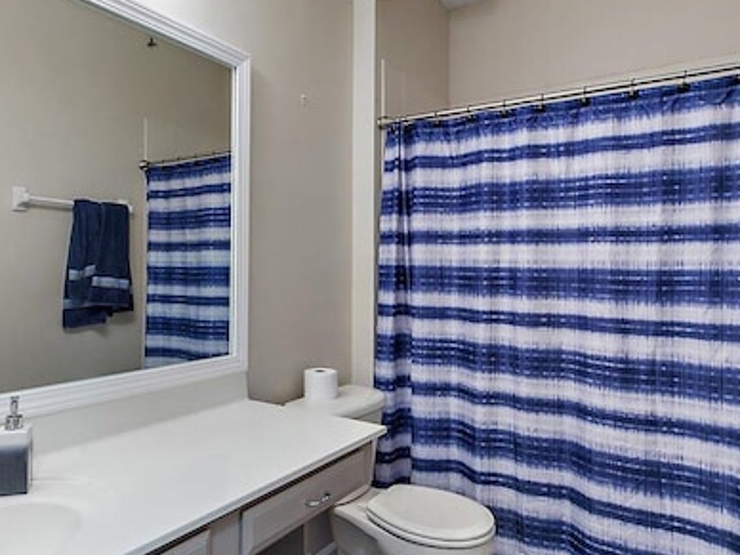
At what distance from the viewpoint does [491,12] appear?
9.70ft

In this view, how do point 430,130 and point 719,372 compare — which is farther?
point 430,130

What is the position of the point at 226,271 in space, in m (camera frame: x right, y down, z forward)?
(-0.47, -0.02, 1.73)

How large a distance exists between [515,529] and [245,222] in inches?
59.6

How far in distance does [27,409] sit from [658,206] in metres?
1.91

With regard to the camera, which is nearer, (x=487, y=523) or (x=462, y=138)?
(x=487, y=523)

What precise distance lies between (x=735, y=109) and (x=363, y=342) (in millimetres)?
1519

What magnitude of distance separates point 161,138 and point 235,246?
1.35ft

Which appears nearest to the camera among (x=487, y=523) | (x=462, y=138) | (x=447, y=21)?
(x=487, y=523)

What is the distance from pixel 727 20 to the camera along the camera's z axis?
2470 mm

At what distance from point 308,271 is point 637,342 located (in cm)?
116

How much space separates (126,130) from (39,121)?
24 centimetres

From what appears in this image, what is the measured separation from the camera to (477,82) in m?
3.00

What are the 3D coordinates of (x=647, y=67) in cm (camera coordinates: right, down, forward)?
(125, -96, 263)

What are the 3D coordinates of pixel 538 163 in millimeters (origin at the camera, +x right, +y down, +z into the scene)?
(604, -421, 2068)

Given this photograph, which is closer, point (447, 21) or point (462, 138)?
point (462, 138)

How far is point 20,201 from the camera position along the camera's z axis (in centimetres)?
118

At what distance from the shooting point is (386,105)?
240 centimetres

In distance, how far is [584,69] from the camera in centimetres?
275

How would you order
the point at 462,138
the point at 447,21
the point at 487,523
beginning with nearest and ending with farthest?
1. the point at 487,523
2. the point at 462,138
3. the point at 447,21

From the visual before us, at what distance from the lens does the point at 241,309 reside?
5.81ft

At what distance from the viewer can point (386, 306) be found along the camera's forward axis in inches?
91.6

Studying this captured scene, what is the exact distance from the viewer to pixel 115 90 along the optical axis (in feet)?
4.56
